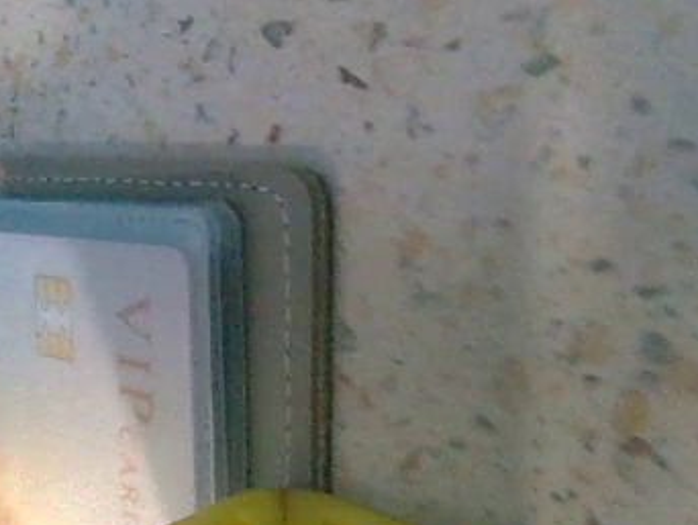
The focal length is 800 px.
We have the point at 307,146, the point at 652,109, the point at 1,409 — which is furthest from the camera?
the point at 1,409

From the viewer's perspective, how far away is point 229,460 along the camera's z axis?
0.315 feet

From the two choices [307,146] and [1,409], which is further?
[1,409]

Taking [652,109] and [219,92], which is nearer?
[652,109]

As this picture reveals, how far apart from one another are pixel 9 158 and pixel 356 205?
0.216 feet

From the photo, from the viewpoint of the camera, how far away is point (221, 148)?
0.098 meters

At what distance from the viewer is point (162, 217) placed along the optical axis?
3.78 inches

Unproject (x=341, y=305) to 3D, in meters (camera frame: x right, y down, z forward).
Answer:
(-0.001, 0.005, 0.091)

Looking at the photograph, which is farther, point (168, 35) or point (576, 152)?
point (168, 35)

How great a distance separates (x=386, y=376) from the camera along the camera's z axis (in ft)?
0.293

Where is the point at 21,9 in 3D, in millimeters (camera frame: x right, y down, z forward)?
(-50, -39, 117)

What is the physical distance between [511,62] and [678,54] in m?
0.015

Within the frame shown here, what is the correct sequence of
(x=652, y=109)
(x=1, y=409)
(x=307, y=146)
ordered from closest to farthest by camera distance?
(x=652, y=109) → (x=307, y=146) → (x=1, y=409)

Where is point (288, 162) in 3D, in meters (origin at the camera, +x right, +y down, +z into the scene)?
(-0.007, -0.012, 0.093)

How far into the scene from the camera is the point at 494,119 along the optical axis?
79 mm

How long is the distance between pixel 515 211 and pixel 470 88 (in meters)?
0.013

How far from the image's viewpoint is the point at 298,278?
91 mm

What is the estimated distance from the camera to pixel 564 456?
79 mm

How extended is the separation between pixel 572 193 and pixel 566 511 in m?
0.031

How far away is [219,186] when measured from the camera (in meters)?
0.097

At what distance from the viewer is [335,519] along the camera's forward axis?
3.25 inches

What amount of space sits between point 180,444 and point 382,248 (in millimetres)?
36
